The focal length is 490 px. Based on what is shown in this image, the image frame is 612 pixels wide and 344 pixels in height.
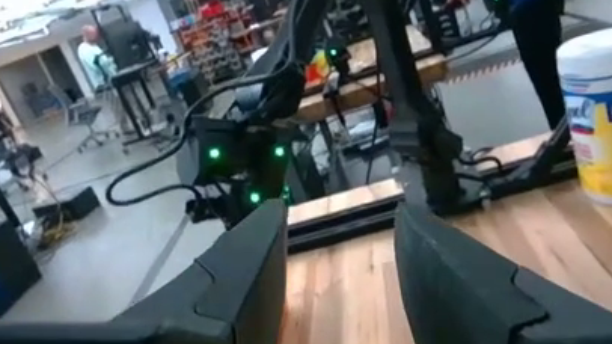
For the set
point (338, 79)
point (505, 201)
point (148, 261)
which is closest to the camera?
point (505, 201)

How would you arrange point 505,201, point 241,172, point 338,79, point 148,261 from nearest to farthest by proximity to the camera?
point 241,172 → point 505,201 → point 338,79 → point 148,261

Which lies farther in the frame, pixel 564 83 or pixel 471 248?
pixel 564 83

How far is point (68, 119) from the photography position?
5630 millimetres

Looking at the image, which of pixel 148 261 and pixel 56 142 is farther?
pixel 56 142

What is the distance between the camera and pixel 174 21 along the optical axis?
18.594 ft

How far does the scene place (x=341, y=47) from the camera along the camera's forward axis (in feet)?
6.211

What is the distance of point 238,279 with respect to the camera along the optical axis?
0.229ft

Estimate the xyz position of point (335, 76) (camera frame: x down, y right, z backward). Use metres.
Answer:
(-0.369, 0.113, -1.862)

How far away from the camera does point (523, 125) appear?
2.738 m

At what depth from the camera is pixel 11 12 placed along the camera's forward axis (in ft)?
16.841

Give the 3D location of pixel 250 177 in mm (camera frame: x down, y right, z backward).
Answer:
(6, -63, -566)

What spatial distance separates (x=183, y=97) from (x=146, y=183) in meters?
1.548

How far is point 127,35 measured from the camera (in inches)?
218.86

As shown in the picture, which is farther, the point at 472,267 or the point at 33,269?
the point at 33,269

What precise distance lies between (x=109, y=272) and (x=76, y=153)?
321.2 cm

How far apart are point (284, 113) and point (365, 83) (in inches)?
49.02

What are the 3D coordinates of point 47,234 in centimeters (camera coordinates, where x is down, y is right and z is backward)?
(51.0, -211.9, -401.5)

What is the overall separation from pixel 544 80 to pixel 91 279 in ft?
9.344

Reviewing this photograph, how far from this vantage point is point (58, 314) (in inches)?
113.26

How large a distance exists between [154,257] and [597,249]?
113.78 inches

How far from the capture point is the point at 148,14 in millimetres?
5595

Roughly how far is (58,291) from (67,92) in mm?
3159
